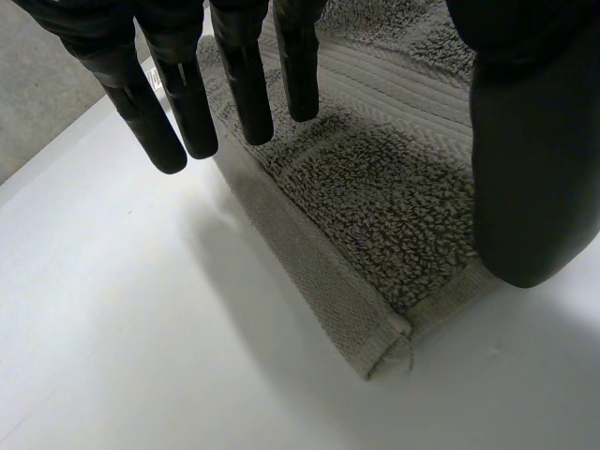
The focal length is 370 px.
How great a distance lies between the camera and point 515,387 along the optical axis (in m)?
0.104

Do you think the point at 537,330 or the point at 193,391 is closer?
the point at 537,330

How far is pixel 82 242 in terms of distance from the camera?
0.259 metres

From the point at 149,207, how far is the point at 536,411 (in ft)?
0.731

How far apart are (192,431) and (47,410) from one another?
8.9 centimetres

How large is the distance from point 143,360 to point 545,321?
15.6 centimetres

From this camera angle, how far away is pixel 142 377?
15.8cm

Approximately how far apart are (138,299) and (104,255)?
0.062 meters

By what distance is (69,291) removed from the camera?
227 millimetres

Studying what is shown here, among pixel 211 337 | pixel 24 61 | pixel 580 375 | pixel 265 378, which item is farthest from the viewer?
pixel 24 61

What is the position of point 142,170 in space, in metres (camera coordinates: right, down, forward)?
(-0.121, -0.044, 0.280)

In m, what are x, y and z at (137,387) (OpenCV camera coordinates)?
(-0.070, 0.068, 0.156)

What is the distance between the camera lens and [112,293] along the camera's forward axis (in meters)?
0.202

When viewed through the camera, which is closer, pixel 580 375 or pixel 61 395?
pixel 580 375

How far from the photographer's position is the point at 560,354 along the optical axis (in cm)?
10.5

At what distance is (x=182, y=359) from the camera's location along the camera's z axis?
15.4 centimetres

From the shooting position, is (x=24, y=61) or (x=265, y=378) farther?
(x=24, y=61)

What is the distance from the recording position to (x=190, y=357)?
15.3cm

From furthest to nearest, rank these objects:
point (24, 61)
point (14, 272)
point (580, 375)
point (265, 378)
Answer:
point (24, 61), point (14, 272), point (265, 378), point (580, 375)

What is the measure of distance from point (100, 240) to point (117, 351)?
100 mm

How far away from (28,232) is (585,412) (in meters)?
0.404

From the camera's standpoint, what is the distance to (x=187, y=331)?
0.529ft

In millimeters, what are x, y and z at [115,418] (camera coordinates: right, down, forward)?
(-77, 79, 151)
